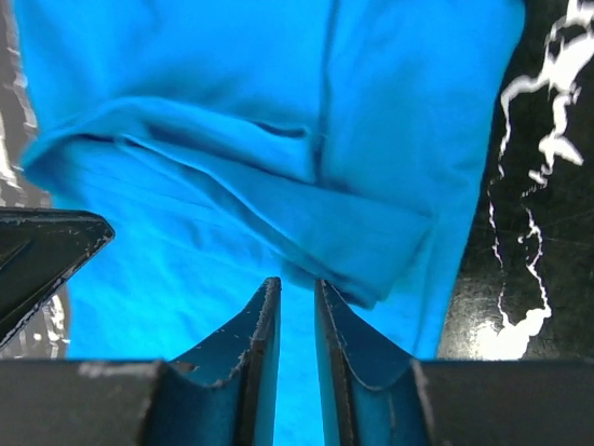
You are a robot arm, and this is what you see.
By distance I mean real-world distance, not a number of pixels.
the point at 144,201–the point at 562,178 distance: 16.7 centimeters.
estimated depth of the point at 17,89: 25.6 centimeters.
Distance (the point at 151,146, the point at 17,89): 14.5 centimeters.
